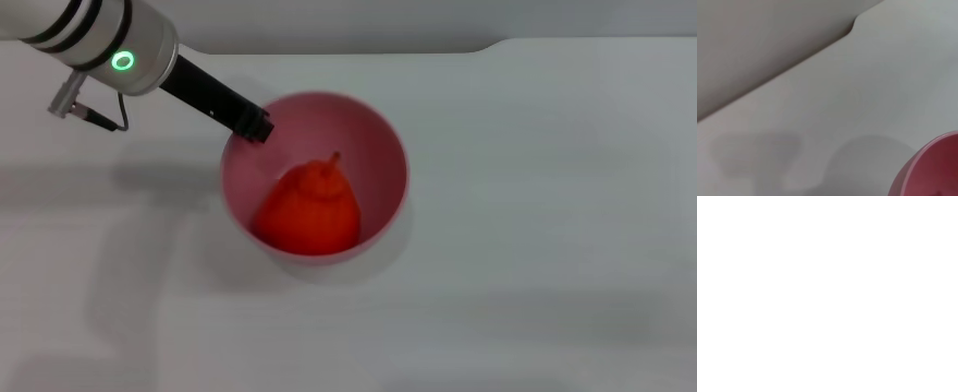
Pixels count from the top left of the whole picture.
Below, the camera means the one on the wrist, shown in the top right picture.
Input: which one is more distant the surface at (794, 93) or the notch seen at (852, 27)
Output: The notch seen at (852, 27)
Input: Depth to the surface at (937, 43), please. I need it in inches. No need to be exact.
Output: ~17 in
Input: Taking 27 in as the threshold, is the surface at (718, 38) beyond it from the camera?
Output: No
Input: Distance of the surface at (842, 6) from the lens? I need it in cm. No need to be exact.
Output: ~41 cm
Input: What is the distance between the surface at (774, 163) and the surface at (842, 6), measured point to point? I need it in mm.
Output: ~268 mm
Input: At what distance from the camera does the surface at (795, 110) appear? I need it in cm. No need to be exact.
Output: ~34 cm
